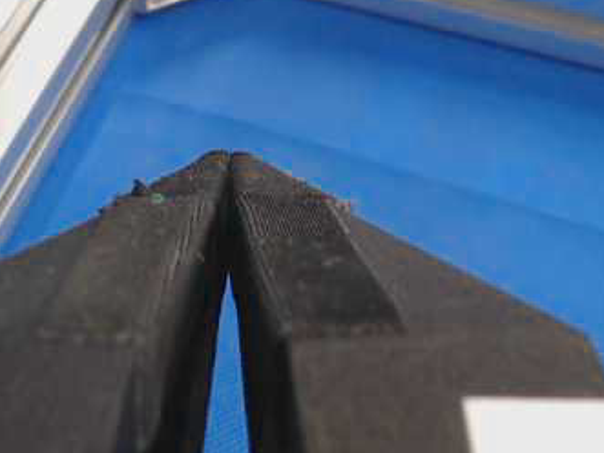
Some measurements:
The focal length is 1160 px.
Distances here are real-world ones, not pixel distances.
distance from the spot at (x=562, y=313) to the spot at (x=364, y=46) is roughly ten centimetres
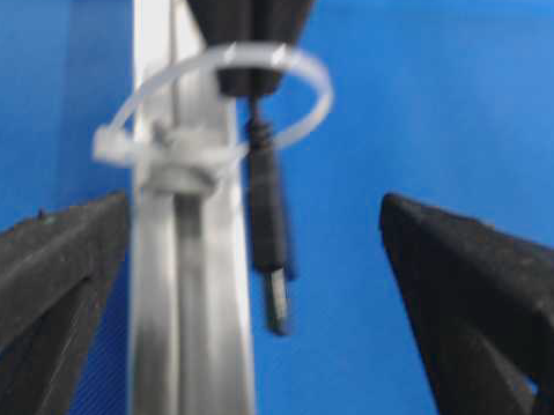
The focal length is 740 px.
distance from the spot at (x=263, y=16) to the spot at (x=10, y=157) is roughly ten centimetres
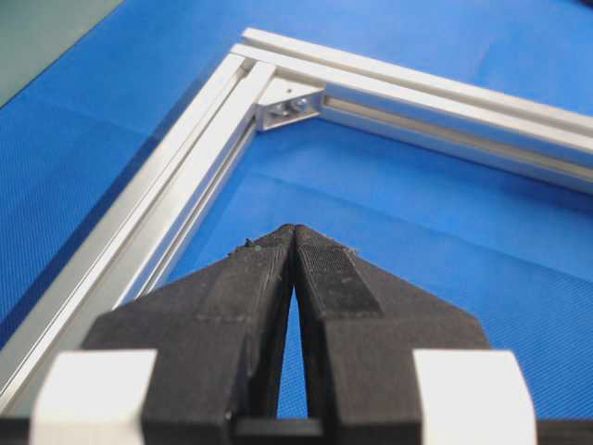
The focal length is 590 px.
distance from the spot at (x=440, y=239) to the spot at (x=465, y=25) is roughly twenty-one centimetres
